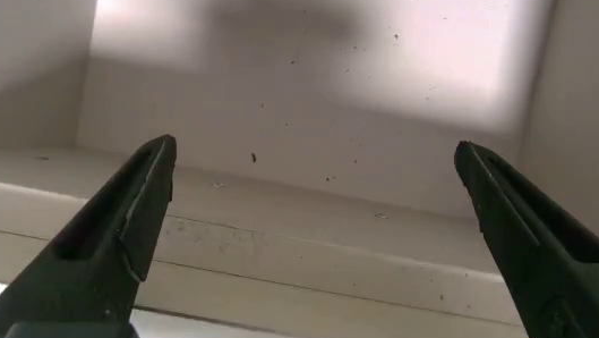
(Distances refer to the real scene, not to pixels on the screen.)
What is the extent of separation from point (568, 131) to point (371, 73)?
12.7 cm

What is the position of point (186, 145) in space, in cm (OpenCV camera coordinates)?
(-8.2, -1.7, 26.7)

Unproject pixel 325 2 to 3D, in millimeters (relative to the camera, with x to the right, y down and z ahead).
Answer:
(18, -117, 258)

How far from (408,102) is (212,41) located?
14.6cm

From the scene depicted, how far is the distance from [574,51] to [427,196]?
13.0 cm

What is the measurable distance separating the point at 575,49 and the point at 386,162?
0.137 metres

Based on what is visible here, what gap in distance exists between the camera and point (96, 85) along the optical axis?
0.849 ft

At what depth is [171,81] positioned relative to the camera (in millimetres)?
261

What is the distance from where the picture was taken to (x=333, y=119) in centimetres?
26.8

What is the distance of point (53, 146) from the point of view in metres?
0.233

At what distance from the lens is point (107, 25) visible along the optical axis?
25.0 cm

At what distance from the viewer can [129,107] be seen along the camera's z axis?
0.262 metres

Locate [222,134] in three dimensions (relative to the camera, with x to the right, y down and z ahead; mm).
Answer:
(-56, -25, 268)

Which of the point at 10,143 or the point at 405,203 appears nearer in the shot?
the point at 10,143

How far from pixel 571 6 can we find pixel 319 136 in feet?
0.612

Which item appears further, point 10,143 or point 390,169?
point 390,169

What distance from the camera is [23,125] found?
0.205m

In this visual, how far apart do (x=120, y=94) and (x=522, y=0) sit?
0.953 ft

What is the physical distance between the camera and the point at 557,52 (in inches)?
9.75

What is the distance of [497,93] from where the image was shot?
0.264m
